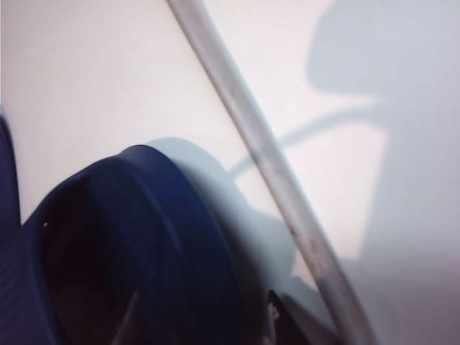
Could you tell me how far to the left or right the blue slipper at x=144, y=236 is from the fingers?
left 2.5 cm

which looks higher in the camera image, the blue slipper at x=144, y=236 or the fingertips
the blue slipper at x=144, y=236

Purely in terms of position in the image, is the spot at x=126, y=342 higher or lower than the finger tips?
lower

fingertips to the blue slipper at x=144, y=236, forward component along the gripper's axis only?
2.9 cm

